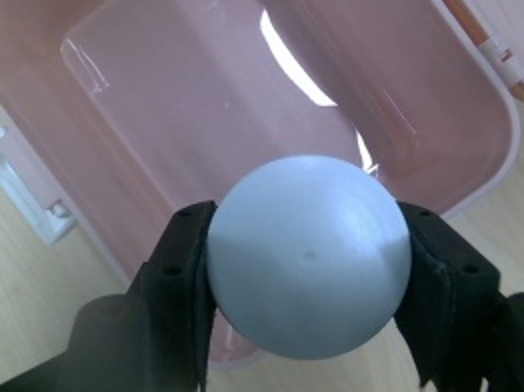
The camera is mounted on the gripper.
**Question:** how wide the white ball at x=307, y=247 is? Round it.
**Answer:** 4 centimetres.

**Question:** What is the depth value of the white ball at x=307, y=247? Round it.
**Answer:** 8 centimetres.

